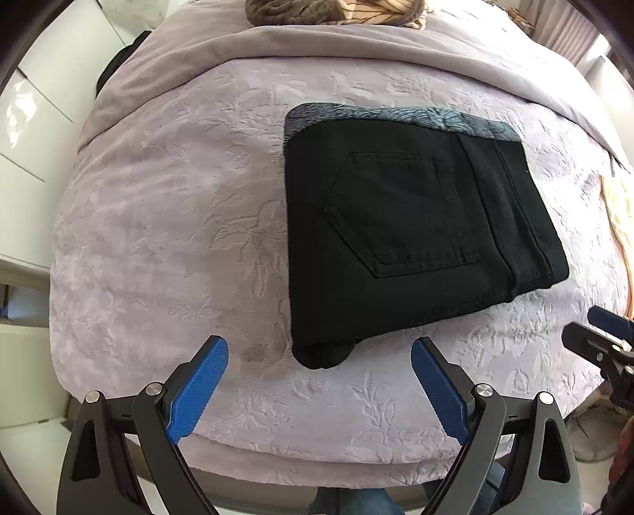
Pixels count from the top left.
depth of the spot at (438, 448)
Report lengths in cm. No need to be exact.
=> 17 centimeters
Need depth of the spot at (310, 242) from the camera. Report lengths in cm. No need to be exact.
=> 16 centimeters
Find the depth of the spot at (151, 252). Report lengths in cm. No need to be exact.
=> 23 centimeters
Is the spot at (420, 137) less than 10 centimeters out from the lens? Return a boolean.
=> False
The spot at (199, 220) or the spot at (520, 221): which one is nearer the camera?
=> The spot at (520, 221)
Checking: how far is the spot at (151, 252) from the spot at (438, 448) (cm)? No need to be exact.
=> 36 centimeters
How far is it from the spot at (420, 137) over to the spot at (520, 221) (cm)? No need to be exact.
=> 12 centimeters
